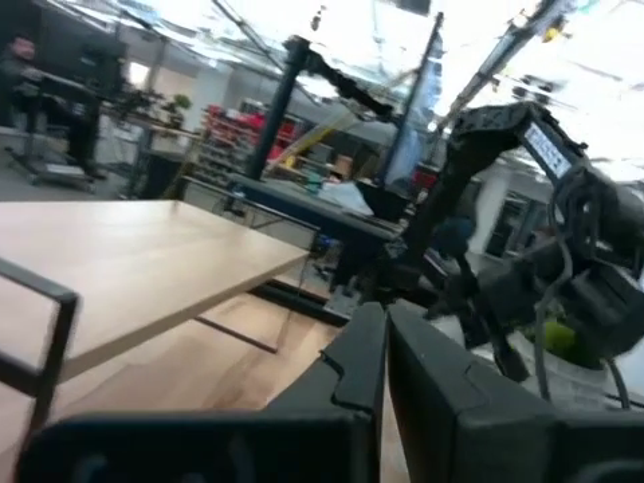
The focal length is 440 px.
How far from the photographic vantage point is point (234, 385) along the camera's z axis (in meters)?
0.403

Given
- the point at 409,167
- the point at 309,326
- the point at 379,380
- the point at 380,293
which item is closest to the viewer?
the point at 379,380

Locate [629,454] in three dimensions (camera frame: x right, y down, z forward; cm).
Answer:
(2.5, 1.7, 3.4)

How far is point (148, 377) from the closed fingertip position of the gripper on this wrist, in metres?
0.331

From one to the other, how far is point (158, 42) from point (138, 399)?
419.0cm

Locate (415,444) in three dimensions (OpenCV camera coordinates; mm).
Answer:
(17, 36, 75)

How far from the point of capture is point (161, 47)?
3894mm

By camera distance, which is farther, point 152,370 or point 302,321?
point 302,321

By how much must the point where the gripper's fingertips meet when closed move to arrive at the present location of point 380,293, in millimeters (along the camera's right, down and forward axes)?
(84, 68, 626)

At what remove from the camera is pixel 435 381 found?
65 millimetres

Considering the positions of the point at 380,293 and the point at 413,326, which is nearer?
the point at 413,326

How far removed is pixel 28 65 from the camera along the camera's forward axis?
3466mm

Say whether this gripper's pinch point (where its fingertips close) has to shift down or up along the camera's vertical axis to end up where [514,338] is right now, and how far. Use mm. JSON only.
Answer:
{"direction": "down", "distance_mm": 87}

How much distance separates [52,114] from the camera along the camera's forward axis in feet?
11.556

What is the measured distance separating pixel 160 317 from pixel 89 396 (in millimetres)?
153

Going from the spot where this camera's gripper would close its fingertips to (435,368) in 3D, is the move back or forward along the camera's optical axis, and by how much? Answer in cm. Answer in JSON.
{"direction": "back", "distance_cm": 4.0}

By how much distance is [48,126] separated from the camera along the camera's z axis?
11.611 ft

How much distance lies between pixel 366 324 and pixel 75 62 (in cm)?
416.1

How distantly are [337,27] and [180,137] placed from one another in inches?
64.72

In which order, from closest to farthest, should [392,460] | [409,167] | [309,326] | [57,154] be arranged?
1. [392,460]
2. [309,326]
3. [409,167]
4. [57,154]

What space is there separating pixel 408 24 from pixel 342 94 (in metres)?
2.910

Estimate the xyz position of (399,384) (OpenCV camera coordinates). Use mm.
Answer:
(15, 28, 84)

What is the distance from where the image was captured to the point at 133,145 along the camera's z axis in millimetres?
3754

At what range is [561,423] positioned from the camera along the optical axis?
3.4cm

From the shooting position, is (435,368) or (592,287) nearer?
(435,368)

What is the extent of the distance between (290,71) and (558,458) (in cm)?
119.4

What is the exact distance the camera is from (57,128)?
3560mm
